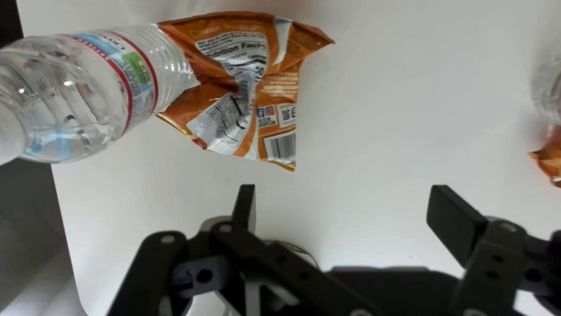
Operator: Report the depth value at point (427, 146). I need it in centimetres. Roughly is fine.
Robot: 32cm
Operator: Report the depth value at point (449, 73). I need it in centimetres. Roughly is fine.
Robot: 29cm
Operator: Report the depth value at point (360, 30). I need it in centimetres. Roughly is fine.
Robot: 28cm
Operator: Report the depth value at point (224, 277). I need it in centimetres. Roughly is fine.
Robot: 11cm
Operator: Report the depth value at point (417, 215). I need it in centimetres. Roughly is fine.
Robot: 36cm
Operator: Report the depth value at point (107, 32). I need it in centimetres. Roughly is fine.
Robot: 19cm
